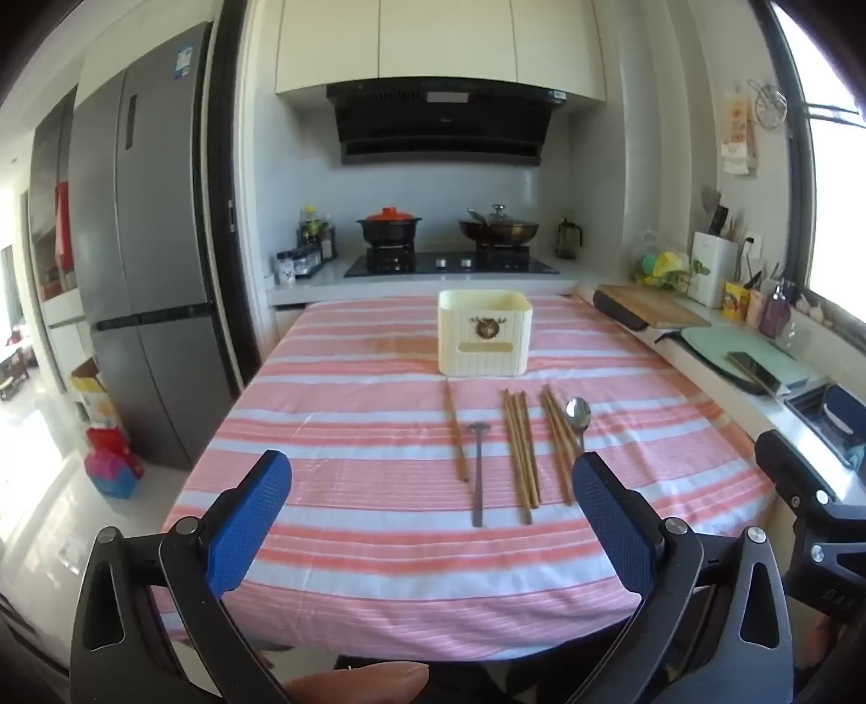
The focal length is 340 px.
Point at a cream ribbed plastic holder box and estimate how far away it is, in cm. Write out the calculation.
Pixel: (485, 328)
Endpoints: (438, 333), (530, 333)
Span in the image = 530 - 438 = 92 px
True span: about 15.7 cm
Distance = focal length * true span / span in the image = 340 * 15.7 / 92 = 58.0 cm
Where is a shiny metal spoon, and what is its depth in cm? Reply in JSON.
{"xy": [578, 414], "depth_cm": 45.7}
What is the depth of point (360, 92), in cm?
87.3
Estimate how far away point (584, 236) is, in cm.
131.2
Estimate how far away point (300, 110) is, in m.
1.08
